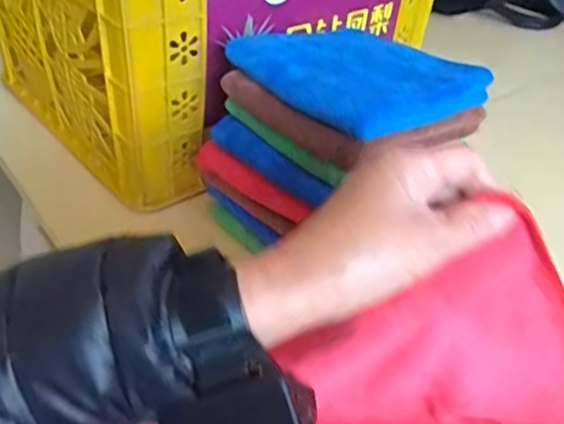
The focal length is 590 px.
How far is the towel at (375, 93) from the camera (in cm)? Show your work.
Opposite edges: (233, 37), (476, 106)
True size ≈ 21.7 cm
Apparent size = √((476 - 233)² + (106 - 37)²) = 253 px
Distance from the camera = focal length · true size / apparent size = 590 · 21.7 / 253 = 50.6 cm
